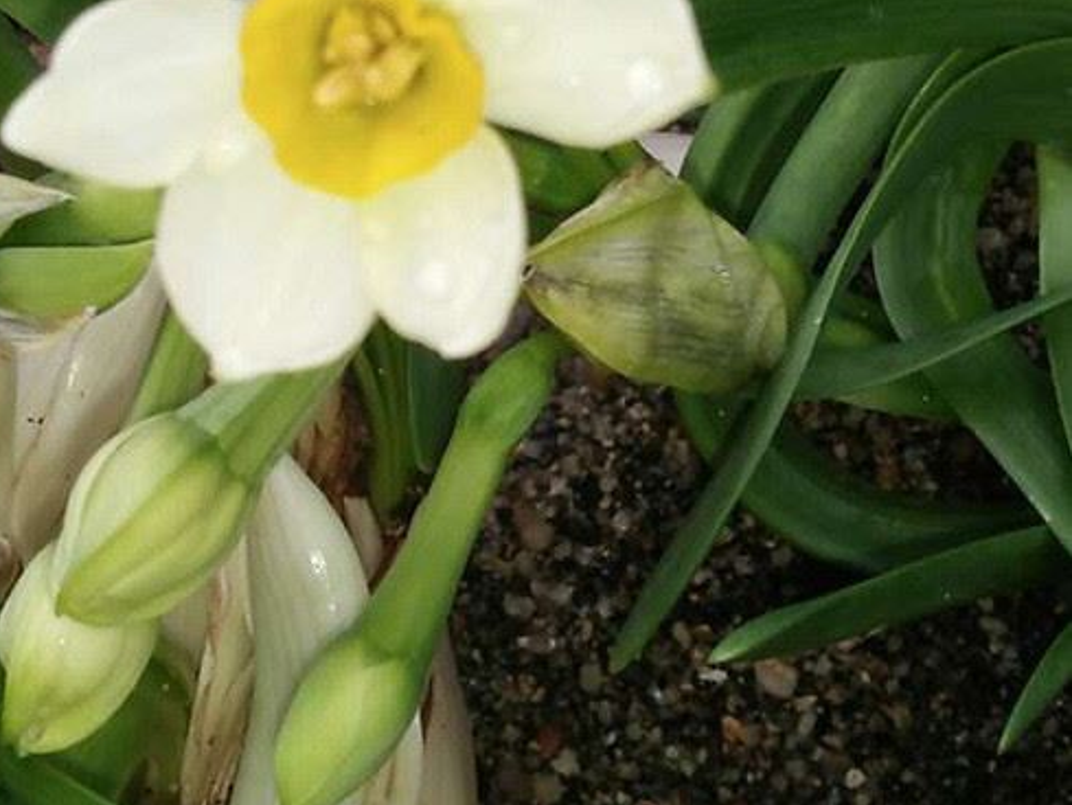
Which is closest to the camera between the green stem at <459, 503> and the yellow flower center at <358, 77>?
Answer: The yellow flower center is nearer the lens.
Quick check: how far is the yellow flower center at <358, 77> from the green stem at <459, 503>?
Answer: Close to 5.4 centimeters.
